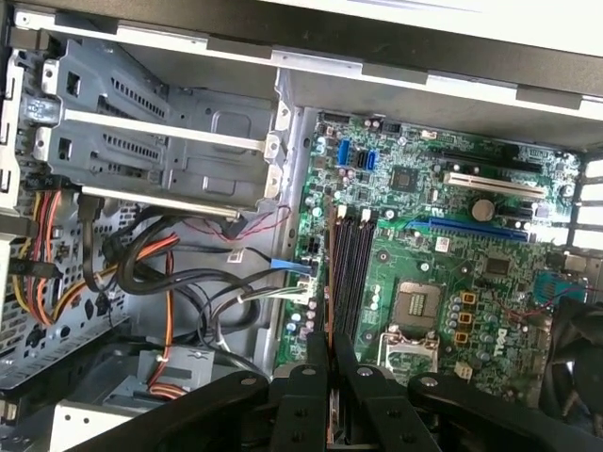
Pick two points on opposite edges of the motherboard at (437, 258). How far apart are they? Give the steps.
Actual size ≈ 24.0 cm
Endpoints: (296, 236), (575, 281)
Apparent size = √((575 − 296)² + (281 − 236)²) = 283 px
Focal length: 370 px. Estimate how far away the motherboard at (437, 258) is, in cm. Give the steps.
Distance = focal length × actual size / apparent size = 370 × 24.0 / 283 = 31.4 cm
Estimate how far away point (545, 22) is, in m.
0.174
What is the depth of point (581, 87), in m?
0.176
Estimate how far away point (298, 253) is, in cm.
33.6
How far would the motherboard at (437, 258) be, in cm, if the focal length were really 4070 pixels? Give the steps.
Distance = focal length × actual size / apparent size = 4070 × 24.0 / 283 = 345.2 cm
